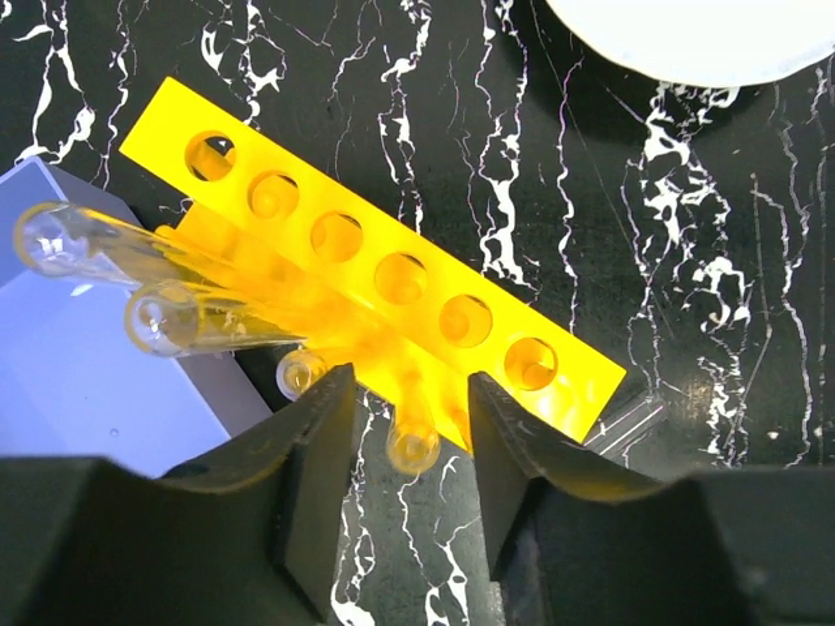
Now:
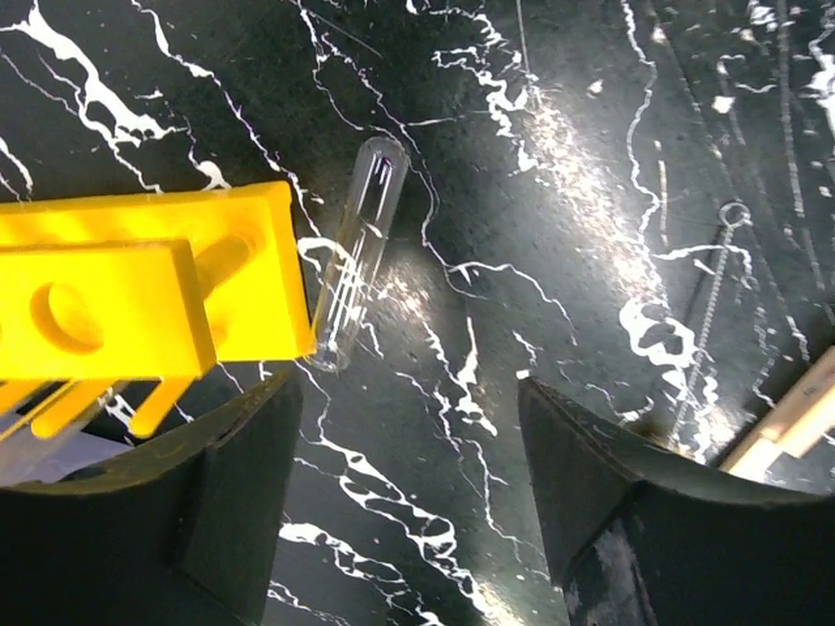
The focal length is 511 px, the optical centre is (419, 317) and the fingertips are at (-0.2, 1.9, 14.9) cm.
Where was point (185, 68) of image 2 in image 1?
[564, 264]
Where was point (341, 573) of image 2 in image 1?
out of view
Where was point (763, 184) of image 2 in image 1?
out of view
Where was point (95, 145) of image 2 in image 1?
[475, 258]
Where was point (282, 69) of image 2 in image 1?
[615, 304]
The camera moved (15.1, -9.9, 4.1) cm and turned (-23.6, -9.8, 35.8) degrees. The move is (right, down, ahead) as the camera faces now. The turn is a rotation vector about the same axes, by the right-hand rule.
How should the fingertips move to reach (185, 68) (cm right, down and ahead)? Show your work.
Match in image 1: (564, 264)
Lens distortion: small
Corrected for the turn = (564, 264) rotated by (23.6, 9.8, -35.8) degrees = (546, -102)
Disparity in x = 546 − 185 = 361 px
Pixels from centre = 546 − 419 = 127 px
Depth = (focal length × move right − pixels from centre × move ahead) ÷ disparity = (511 × 15.1 − 127 × 4.1) ÷ 361 = (7716.1 − 520.7) ÷ 361 = 7195.4 ÷ 361 = 19.9 cm
Right of the camera ≈ -9.2 cm
Down from the camera ≈ -9.9 cm
From the fingertips = (right, down, depth) − fingertips = (-9.2, -9.9, 19.9) − (-0.2, 1.9, 14.9) = (-9.0, -11.8, 5.0) cm
Between the fingers? no
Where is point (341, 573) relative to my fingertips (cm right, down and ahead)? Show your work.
Match in image 1: out of view, so can't triangulate
Depth by eye ≈ 29.8 cm
Right of the camera ≈ -4.6 cm
Down from the camera ≈ 15.1 cm
From the fingertips = (right, down, depth) − fingertips = (-4.6, 15.1, 29.8) − (-0.2, 1.9, 14.9) = (-4.4, 13.2, 14.9) cm
Between the fingers? no
